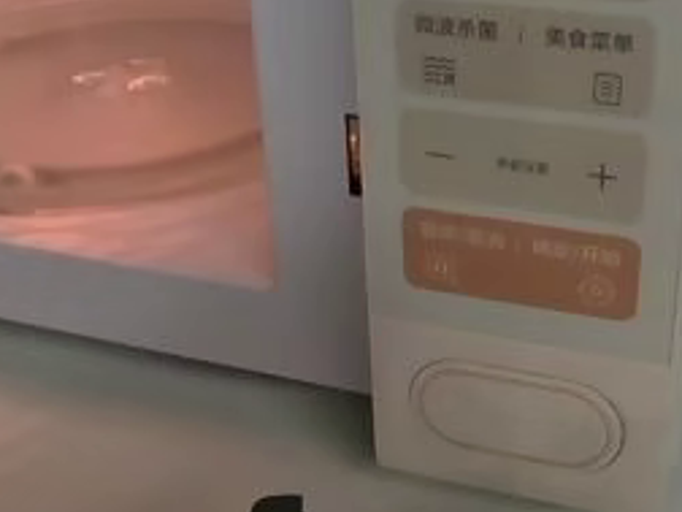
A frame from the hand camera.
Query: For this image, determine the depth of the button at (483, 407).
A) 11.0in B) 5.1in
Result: A
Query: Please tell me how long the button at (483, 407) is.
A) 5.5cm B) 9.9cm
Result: A
